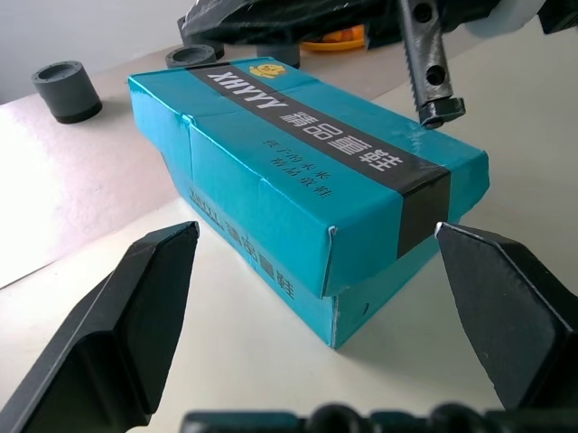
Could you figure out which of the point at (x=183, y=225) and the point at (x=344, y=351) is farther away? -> point at (x=344, y=351)
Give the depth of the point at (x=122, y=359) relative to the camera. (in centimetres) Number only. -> 6.2
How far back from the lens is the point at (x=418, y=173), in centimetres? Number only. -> 13.8
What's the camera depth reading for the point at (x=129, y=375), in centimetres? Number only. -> 6.4
